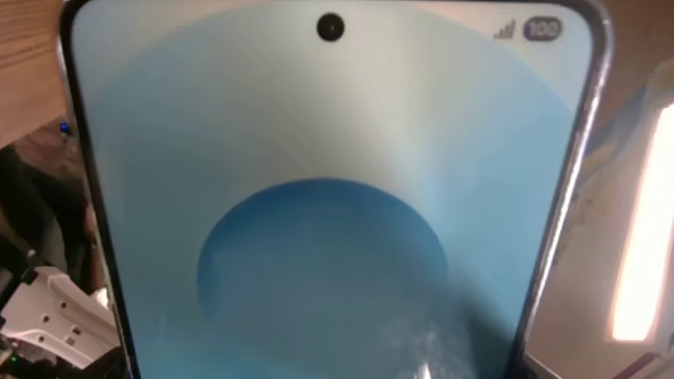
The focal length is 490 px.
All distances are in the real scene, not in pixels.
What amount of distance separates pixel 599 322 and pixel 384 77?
286.5 cm

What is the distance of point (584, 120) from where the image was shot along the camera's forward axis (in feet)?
0.22

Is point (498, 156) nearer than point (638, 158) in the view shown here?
Yes

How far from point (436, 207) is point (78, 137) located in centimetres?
5.3

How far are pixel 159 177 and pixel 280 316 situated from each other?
0.098 feet

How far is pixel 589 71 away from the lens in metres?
0.07

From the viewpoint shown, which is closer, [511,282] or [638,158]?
[511,282]

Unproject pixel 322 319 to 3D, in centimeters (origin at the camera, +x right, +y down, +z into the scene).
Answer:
(-0.2, 2.2, 8.0)

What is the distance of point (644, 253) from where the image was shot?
6.923 ft

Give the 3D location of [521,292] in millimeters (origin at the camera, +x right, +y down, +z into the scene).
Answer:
(30, 17, 78)

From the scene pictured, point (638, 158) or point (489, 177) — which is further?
point (638, 158)

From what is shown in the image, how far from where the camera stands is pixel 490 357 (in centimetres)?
8.3

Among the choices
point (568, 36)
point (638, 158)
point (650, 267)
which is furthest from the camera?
point (638, 158)

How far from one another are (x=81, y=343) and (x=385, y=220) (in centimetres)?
45.0

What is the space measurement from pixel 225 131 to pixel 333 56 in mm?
18

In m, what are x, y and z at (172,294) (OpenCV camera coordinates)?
(-0.026, 0.017, 0.077)

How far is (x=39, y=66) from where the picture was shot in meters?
0.58

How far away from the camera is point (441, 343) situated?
0.08m

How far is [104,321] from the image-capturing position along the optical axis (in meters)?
0.44

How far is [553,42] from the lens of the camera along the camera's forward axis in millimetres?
64

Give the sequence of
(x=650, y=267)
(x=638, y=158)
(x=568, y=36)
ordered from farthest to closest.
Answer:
(x=638, y=158) > (x=650, y=267) > (x=568, y=36)

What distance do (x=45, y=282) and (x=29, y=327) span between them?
0.04 m

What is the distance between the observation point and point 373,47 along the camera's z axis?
6.4 cm
